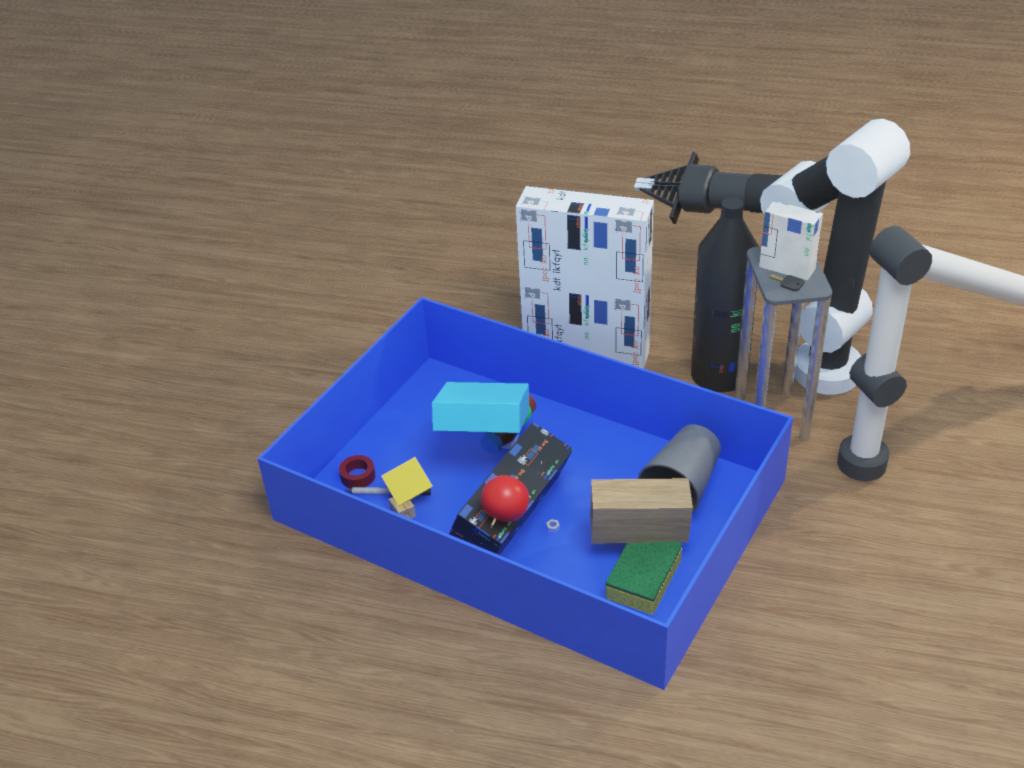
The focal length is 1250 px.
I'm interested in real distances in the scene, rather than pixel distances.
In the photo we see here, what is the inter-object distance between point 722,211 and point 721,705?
2.207ft

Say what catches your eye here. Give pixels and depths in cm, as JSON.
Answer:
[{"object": "bottle", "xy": [720, 299], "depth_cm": 179.1}, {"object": "key", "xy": [789, 282], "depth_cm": 165.7}]

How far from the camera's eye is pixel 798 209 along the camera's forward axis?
5.356 ft

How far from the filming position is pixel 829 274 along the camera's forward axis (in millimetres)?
1777

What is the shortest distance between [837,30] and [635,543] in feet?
5.388

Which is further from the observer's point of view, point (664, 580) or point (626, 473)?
point (626, 473)

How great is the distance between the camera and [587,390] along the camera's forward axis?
185.2cm

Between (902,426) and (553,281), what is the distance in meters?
0.555

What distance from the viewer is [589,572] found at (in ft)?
5.395

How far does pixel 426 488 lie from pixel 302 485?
6.91 inches

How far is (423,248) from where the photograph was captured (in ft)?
7.332

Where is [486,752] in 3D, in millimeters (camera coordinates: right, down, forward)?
(-30, 428, 1451)

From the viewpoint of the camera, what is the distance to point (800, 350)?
6.285ft

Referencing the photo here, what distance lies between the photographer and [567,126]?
8.329ft

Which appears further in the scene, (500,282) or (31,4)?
(31,4)

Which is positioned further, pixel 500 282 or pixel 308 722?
pixel 500 282

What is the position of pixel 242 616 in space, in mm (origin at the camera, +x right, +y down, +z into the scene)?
(-350, 302, 1621)

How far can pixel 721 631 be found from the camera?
156.5 centimetres
